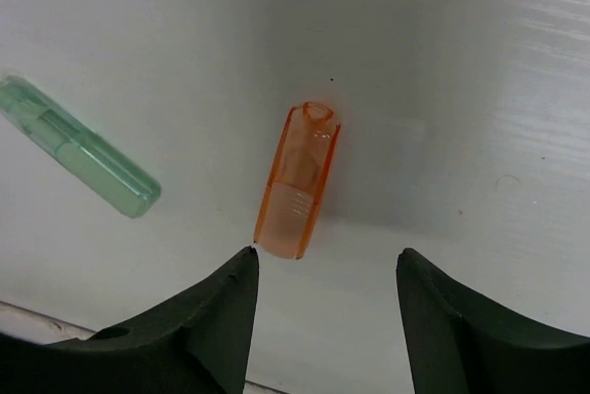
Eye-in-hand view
Suppose a robot must pull the green stub at pixel (82,148), not push it, so it lines up with the image centre. Which side of the green stub at pixel (82,148) should the gripper hold, right or left? -> Right.
If the salmon stub at pixel (298,180) slid into the green stub at pixel (82,148), which way would the green stub at pixel (82,148) get knocked from the camera's view, right or left? -> Left.
